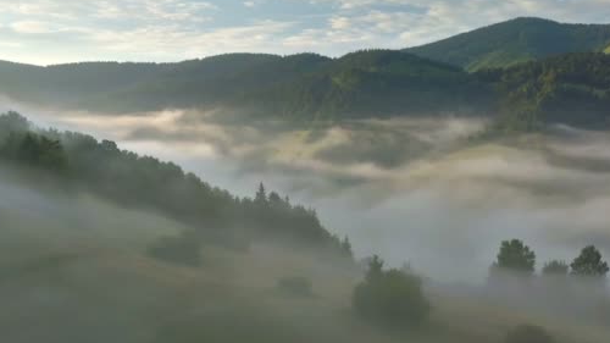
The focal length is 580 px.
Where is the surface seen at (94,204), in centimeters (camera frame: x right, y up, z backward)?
(-2877, -450, -7848)

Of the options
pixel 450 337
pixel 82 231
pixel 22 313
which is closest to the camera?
pixel 22 313

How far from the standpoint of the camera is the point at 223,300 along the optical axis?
4668cm

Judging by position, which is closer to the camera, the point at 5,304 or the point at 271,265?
the point at 5,304

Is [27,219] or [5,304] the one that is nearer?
[5,304]

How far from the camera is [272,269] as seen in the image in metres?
68.2

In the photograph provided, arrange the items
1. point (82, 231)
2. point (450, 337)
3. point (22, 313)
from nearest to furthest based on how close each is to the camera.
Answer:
point (22, 313) < point (450, 337) < point (82, 231)

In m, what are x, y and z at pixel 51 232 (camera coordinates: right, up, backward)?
(-24.37, -5.87, -55.21)

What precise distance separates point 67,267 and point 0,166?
39659 millimetres

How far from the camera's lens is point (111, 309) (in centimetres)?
4104

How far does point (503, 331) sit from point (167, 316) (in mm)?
29920

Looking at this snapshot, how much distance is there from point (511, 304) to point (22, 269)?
57.3 meters

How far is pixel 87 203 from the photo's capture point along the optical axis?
77.5m

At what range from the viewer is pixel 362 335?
46512mm

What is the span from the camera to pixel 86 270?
46.6 metres

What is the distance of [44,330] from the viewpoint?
36.2 metres

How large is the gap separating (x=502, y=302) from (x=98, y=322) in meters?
54.1

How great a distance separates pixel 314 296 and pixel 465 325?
14.0 m

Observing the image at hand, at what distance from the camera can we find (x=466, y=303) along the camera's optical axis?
2635 inches

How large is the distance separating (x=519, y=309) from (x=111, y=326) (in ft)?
162

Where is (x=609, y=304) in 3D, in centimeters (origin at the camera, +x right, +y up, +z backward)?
(4132, -1805, -7965)

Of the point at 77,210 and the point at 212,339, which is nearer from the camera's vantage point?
the point at 212,339

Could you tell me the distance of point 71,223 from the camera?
65.1 meters
